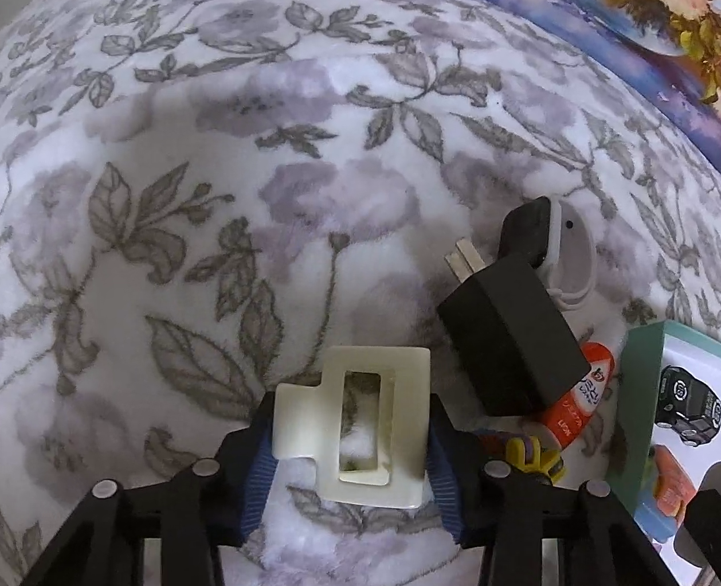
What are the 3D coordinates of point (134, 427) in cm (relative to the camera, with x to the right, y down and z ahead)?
(-9.0, 5.3, 11.1)

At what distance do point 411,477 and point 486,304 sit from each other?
2.31 inches

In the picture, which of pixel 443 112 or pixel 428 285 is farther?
pixel 443 112

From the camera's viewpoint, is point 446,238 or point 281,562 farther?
point 446,238

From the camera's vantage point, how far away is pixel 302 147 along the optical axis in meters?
0.16

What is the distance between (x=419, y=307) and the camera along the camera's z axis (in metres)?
0.14

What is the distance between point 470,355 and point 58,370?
0.579 ft

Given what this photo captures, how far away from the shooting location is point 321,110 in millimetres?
164

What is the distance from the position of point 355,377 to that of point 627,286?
0.17m

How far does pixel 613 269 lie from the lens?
0.16m

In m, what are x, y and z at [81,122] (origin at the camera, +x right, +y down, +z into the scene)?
(-0.154, -0.099, 0.134)

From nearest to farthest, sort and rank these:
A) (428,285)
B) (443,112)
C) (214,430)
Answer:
(214,430) → (428,285) → (443,112)

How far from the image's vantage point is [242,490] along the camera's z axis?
0.224ft

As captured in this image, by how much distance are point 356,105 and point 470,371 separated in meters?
0.14

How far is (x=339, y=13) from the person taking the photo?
19.7 centimetres

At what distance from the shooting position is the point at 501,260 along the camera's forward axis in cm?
11.2

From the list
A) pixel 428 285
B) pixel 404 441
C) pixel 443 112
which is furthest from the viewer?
pixel 443 112

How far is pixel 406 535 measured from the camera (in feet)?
0.38

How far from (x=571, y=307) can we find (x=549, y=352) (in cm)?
4.3

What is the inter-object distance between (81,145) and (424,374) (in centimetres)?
20.8

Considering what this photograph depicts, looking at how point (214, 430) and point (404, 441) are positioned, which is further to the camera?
point (214, 430)

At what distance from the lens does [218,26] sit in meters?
0.18

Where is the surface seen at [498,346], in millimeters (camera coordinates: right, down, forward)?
(46, 17, 109)
